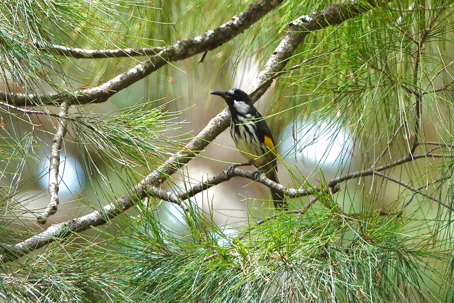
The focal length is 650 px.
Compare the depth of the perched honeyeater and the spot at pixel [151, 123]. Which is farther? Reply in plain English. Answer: Between the spot at pixel [151, 123] and the perched honeyeater, the one that lies farther from the camera is the perched honeyeater.
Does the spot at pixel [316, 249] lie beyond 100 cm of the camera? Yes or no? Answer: no
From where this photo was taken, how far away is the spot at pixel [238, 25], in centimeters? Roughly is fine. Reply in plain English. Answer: The spot at pixel [238, 25] appears at a camera distance of 64 cm.
